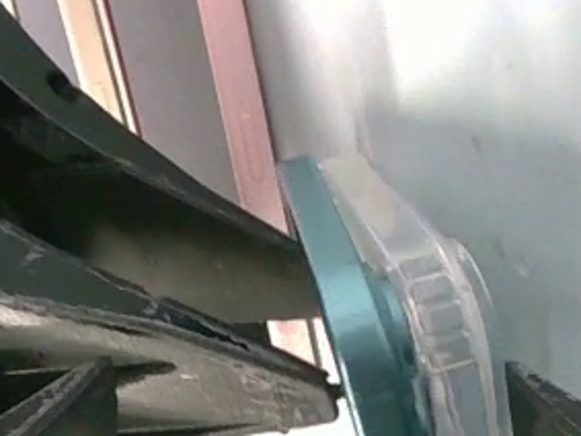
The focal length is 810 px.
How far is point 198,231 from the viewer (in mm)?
184

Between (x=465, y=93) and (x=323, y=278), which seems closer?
(x=323, y=278)

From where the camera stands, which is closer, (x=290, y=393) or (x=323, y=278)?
(x=323, y=278)

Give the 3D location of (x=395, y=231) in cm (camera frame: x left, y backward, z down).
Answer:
(-1.7, -13.0, 0.2)

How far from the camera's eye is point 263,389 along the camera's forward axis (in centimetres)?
15.7

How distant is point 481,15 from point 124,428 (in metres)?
0.109

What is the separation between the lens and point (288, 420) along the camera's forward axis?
162mm

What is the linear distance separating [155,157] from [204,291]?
0.113 feet

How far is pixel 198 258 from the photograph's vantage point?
18.9 cm

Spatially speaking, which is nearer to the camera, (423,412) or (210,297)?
(423,412)

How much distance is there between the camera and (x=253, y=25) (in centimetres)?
20.3

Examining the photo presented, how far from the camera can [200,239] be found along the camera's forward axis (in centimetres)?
18.6

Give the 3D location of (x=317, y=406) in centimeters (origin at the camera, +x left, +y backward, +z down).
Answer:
(-0.5, -15.9, 3.8)

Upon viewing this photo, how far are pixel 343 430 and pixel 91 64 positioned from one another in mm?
162

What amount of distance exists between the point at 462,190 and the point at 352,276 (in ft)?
0.156

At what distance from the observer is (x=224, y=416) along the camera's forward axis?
0.163 m

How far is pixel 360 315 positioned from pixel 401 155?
6.6 cm

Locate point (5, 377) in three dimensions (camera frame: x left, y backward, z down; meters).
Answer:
(0.059, -0.165, 0.033)

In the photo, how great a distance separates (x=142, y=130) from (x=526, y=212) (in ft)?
0.503

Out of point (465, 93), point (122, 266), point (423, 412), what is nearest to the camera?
point (423, 412)

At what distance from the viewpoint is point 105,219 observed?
18.6 centimetres

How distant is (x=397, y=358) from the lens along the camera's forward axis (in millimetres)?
109

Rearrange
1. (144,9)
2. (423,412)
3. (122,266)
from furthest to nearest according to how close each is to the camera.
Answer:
(144,9) > (122,266) > (423,412)
